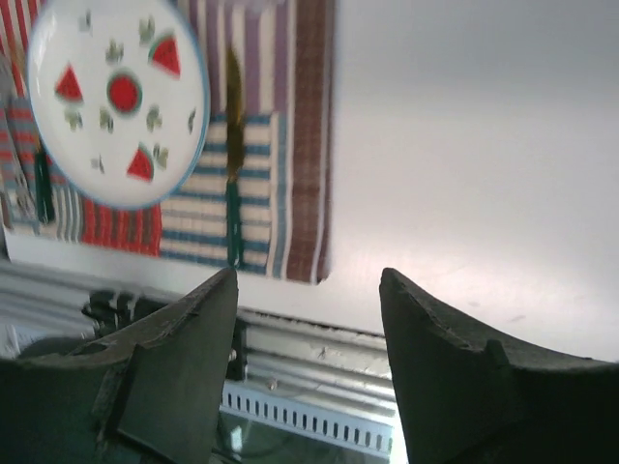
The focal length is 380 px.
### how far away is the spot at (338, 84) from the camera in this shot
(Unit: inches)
11.7 inches

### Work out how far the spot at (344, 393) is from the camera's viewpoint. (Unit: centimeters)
36.4 centimeters

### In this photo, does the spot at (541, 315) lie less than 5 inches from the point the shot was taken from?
no

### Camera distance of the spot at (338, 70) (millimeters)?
294 millimeters

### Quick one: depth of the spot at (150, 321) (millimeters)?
91 millimeters

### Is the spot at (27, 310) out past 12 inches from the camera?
yes

